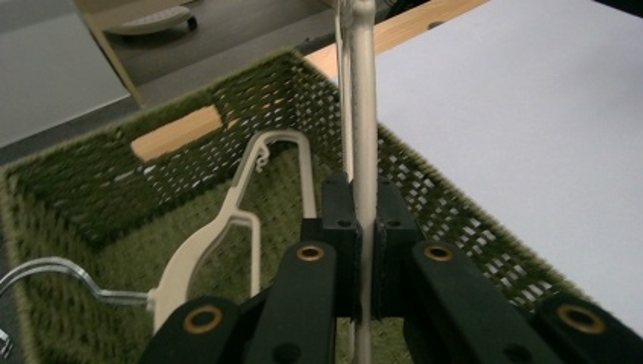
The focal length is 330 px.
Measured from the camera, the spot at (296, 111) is 0.375 m away.
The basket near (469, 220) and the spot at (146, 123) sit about 0.267 m from each other.
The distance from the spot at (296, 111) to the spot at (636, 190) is 0.380 m.
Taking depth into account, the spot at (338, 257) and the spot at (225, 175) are 0.313 m apart.
